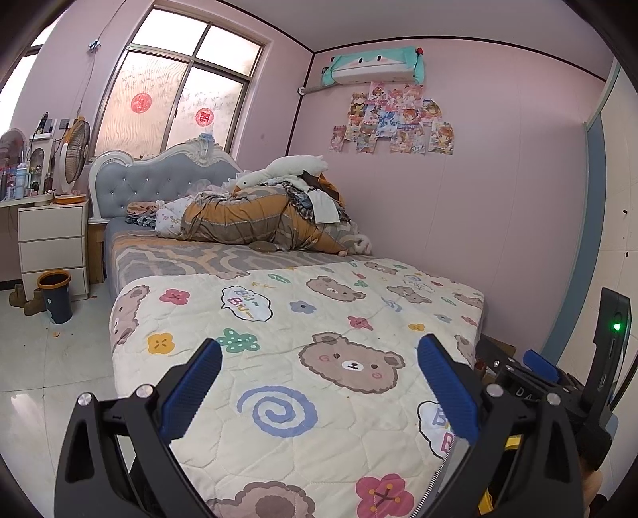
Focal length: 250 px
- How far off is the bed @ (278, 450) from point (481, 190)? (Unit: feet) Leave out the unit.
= 6.3
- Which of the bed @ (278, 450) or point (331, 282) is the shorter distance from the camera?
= bed @ (278, 450)
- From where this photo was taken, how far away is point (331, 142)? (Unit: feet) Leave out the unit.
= 7.4
